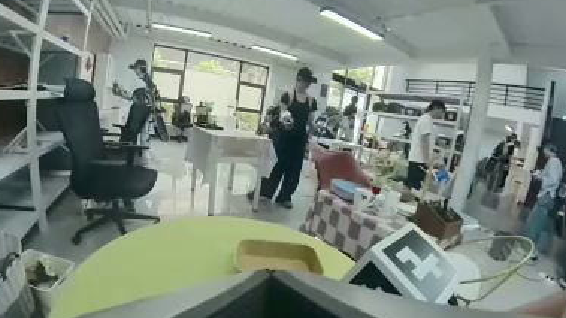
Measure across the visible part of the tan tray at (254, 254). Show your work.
Physical span: about 17.4 cm
Edge pixels: (236, 254), (317, 257)
Apparent span = sqrt((317 - 236)^2 + (257 - 254)^2) = 81 px
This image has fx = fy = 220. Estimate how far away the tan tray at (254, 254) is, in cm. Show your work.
Depth = focal length * physical span / apparent span = 220 * 17.4 / 81 = 47.3 cm
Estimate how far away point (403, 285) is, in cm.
12.8
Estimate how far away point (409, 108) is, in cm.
385.1
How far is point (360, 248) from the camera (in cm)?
97.6
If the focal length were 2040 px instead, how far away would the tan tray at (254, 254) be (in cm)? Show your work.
Depth = focal length * physical span / apparent span = 2040 * 17.4 / 81 = 438.2 cm
